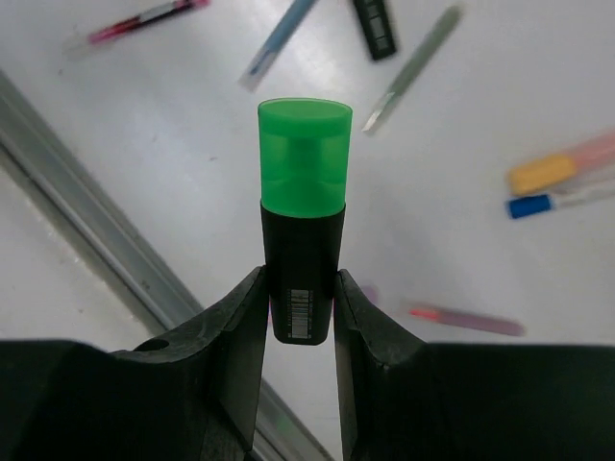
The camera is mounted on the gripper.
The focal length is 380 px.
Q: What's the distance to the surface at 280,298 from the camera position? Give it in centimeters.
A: 13.9 centimeters
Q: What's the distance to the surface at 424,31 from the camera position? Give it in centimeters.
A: 30.0 centimeters
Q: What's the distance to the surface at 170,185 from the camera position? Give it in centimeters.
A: 35.7 centimeters
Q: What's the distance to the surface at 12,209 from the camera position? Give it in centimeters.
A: 37.5 centimeters
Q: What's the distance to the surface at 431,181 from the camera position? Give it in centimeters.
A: 32.8 centimeters
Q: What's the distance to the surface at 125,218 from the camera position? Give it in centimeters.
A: 37.1 centimeters
